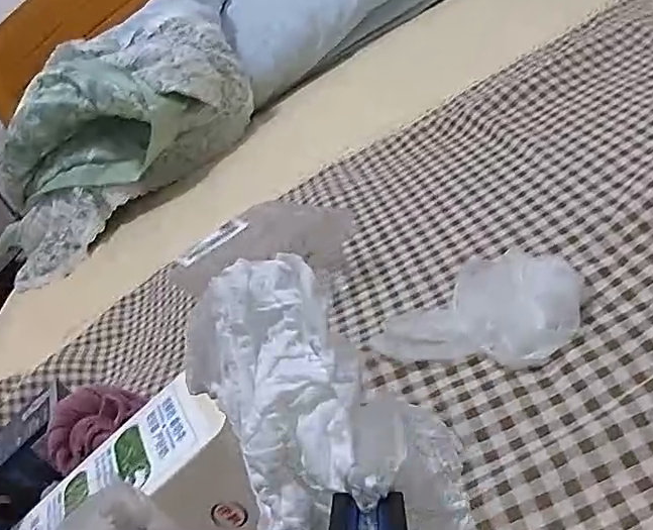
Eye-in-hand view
Quick one: depth of the crumpled white wrapper at 281,359? A rough figure will do. Don't use digits.
Answer: one hundred forty millimetres
Depth reading at the green quilt at 120,107? A rough figure will do. Don't use digits.
Answer: nine hundred forty-eight millimetres
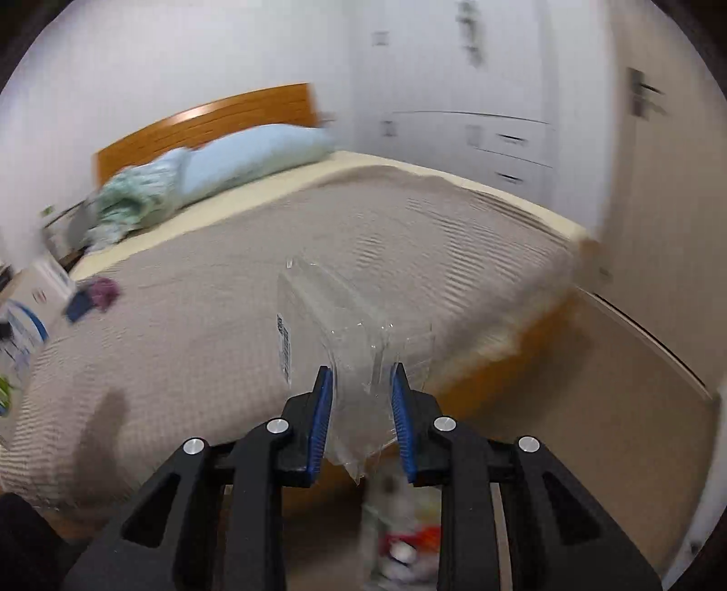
Quick one: depth of the wooden headboard at 218,123? A rough figure will do. Don't use digits.
Answer: one thousand four hundred eighty-eight millimetres
Depth reading at the spot at 217,429? A rough figure will do. Don't use digits.
Answer: two hundred thirty-six millimetres
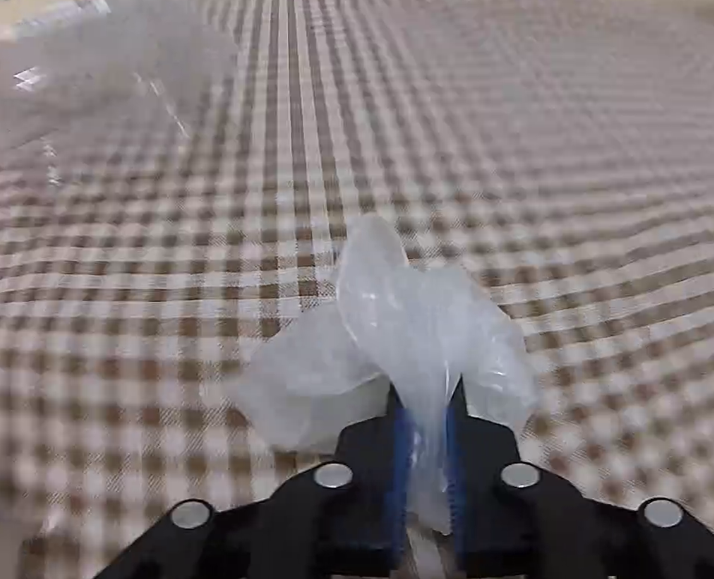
Quick one: depth of the spot at 149,105? A rough figure will do. Don't use digits.
Answer: two hundred twenty-three millimetres
Depth reading at the spot at 331,7? A rough figure will do. Don't use digits.
Answer: two hundred ninety-seven millimetres
